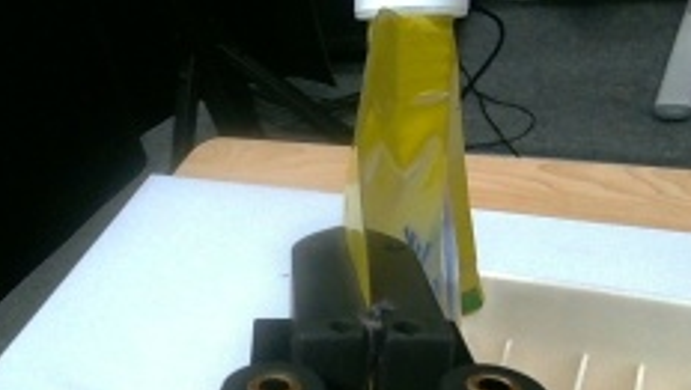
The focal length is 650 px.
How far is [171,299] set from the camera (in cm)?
44.5

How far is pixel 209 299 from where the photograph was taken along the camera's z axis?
43.6cm

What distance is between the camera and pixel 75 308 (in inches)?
18.17

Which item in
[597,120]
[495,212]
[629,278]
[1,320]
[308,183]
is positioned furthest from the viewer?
[597,120]

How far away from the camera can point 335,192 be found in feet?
1.68

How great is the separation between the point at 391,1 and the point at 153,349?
14.36 inches

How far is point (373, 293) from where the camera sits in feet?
0.30

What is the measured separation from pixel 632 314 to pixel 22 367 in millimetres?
385

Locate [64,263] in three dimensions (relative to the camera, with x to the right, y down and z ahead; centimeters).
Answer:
(-65.4, 15.8, 144.1)

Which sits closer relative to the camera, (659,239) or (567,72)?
(659,239)

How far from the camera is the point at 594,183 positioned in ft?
1.52

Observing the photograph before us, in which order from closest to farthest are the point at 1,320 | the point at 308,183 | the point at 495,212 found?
1. the point at 495,212
2. the point at 308,183
3. the point at 1,320

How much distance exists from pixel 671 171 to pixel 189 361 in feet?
1.13

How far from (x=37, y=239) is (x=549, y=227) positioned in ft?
3.95

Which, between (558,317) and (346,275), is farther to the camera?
(558,317)

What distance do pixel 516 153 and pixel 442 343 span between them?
148.7cm

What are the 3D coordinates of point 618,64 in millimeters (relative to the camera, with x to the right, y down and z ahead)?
(660, -315, 1688)

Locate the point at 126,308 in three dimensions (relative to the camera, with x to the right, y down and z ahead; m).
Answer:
(-0.158, 0.081, 0.449)

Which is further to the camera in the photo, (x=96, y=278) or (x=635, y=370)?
(x=96, y=278)

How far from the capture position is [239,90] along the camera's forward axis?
1.57m

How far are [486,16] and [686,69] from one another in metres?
0.64

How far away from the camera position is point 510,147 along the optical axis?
1536 millimetres

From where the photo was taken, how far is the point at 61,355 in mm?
428
